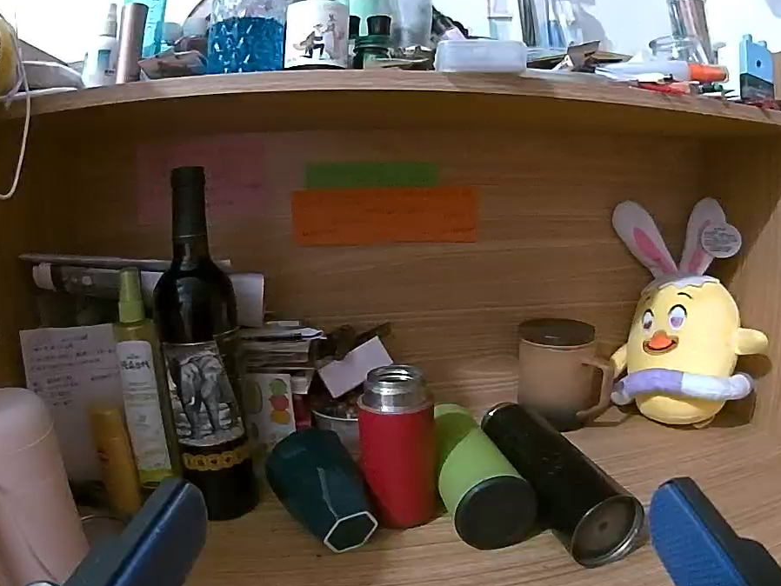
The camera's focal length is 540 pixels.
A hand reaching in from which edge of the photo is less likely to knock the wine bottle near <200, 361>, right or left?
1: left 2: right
2

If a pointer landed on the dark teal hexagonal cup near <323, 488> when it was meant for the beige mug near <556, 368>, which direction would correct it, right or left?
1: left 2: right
2

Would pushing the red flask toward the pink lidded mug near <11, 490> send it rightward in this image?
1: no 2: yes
1

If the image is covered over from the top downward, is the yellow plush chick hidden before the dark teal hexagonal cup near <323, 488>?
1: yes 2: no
1

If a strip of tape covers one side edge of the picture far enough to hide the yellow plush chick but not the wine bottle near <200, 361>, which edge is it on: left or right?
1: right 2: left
1

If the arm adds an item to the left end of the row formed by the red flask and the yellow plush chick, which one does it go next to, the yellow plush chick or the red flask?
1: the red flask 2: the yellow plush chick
1

